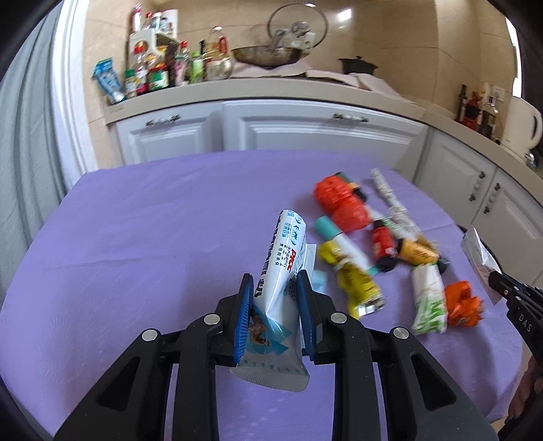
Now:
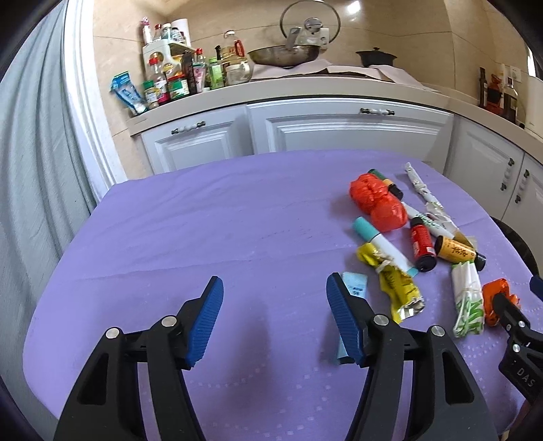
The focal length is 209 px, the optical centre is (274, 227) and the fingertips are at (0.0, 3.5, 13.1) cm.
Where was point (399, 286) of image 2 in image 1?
[358, 284]
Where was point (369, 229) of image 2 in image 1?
[330, 229]
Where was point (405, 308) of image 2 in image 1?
[364, 305]
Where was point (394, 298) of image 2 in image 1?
[352, 295]
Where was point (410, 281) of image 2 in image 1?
[369, 279]
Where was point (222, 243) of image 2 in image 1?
[190, 235]
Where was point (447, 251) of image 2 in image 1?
[408, 253]
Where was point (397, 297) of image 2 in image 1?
[356, 294]
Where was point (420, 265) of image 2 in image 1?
[380, 265]
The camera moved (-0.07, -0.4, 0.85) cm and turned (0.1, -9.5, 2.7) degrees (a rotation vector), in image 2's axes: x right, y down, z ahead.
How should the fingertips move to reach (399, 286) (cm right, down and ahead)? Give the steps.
Match in image 1: (358, 284)
Lens distortion: too large to triangulate
Depth ≈ 14.6 cm
Right of the camera ≈ 10.4 cm
Down from the camera ≈ 4.9 cm
From the fingertips = (right, down, depth) − fingertips = (10.4, 4.9, 14.6) − (0.0, 3.5, 13.1) = (10.4, 1.4, 1.5) cm
Would closing now pinch that exact spot? no
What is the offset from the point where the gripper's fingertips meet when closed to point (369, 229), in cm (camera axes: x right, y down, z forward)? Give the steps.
Match in image 1: (330, 229)
Lens distortion: small
Corrected for the turn = (330, 229) rotated by (-0.1, 9.5, -2.7) degrees = (369, 226)
Parallax in y = 226 − 229 = -3 px, too small to triangulate
Depth ≈ 20.7 cm
Right of the camera ≈ 10.1 cm
Down from the camera ≈ 0.2 cm
From the fingertips = (right, down, depth) − fingertips = (10.1, 0.2, 20.7) − (0.0, 3.5, 13.1) = (10.1, -3.3, 7.6) cm
Would closing now pinch that exact spot? no
